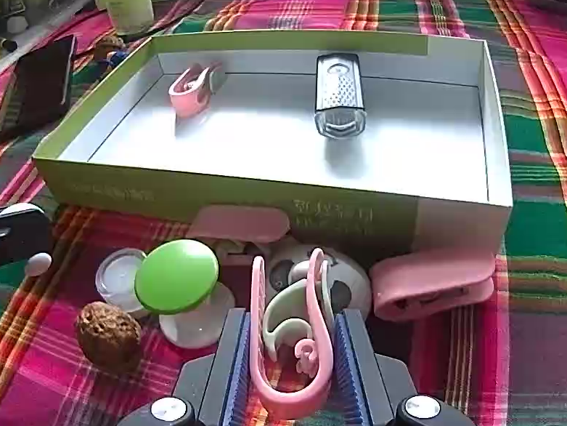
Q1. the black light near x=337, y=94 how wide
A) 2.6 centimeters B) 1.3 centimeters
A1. A

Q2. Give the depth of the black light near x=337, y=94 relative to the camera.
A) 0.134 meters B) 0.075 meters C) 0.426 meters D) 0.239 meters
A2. D

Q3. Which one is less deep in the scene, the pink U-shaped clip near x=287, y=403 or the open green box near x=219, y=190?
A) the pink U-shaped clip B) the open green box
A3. A

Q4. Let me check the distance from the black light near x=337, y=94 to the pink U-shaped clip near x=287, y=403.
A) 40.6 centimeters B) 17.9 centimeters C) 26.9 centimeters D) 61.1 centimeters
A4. B

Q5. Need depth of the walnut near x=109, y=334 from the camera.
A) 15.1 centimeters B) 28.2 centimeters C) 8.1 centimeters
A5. A

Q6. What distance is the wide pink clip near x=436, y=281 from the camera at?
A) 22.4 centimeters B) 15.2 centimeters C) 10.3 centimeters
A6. B

